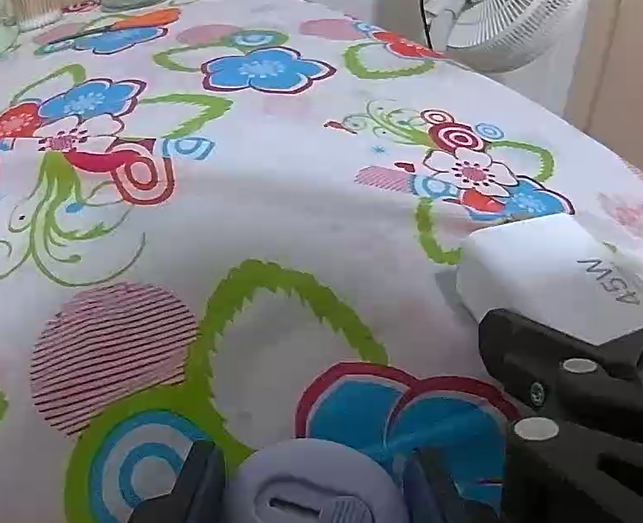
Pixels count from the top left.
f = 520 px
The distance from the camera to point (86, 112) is 0.276 metres.
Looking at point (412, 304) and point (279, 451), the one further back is point (412, 304).
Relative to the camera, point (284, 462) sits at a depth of 0.112 metres.
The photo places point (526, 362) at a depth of 0.110 metres.
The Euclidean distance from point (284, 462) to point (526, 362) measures 0.060 metres.
